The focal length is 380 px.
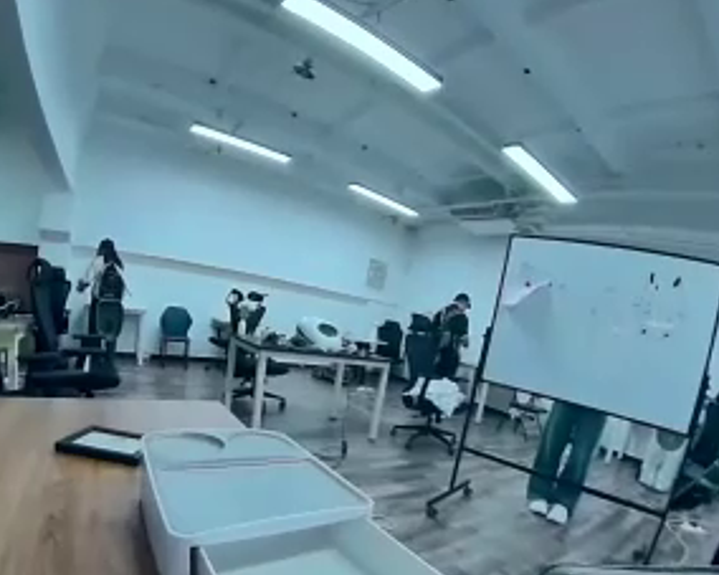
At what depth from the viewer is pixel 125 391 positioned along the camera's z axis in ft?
12.810

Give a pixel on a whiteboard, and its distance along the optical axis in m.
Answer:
(611, 333), 1.829 m

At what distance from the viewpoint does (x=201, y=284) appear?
5.985 metres

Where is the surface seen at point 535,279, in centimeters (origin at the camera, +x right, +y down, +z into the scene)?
(105.1, -8.6, 220.0)

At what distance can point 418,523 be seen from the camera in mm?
1864

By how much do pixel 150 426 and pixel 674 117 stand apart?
16.558 ft

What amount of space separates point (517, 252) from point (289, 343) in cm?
188.5

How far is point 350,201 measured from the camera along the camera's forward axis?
23.700 ft

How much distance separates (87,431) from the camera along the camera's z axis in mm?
608

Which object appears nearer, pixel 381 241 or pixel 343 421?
pixel 343 421

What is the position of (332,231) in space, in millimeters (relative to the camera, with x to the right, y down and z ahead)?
(-472, -989, 7075)

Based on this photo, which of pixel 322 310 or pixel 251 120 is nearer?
pixel 251 120

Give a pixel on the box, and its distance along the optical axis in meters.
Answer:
(239, 495), 0.335 meters

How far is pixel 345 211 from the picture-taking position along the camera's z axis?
283.09 inches

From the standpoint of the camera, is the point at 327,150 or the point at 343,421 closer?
the point at 343,421

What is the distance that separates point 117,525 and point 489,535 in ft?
6.857

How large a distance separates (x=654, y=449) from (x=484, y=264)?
4.023 metres

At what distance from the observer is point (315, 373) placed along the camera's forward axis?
6.143 m

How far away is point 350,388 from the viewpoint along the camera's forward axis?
5.279m
